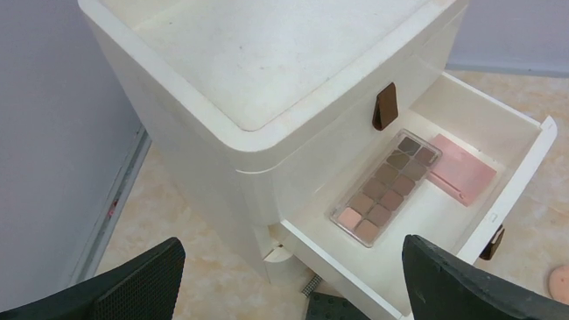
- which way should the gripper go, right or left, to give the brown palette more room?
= left
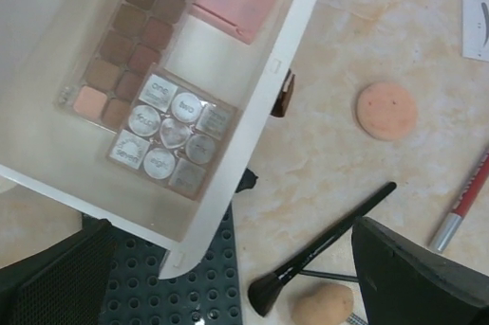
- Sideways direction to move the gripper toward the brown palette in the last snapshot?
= left
